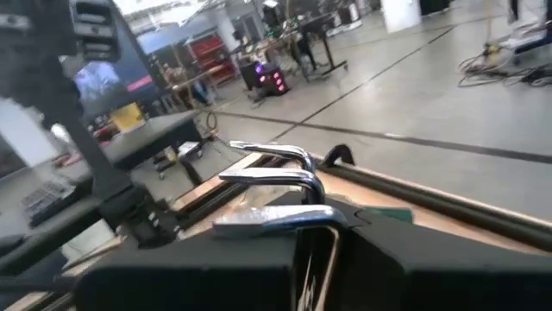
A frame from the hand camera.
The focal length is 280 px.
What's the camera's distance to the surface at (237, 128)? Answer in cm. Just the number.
421.8
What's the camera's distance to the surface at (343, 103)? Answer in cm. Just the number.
346.5
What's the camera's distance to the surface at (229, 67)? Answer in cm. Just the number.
544.5
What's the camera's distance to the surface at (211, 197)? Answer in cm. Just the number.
67.8
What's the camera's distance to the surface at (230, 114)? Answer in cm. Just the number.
509.2
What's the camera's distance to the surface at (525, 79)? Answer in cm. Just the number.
235.9
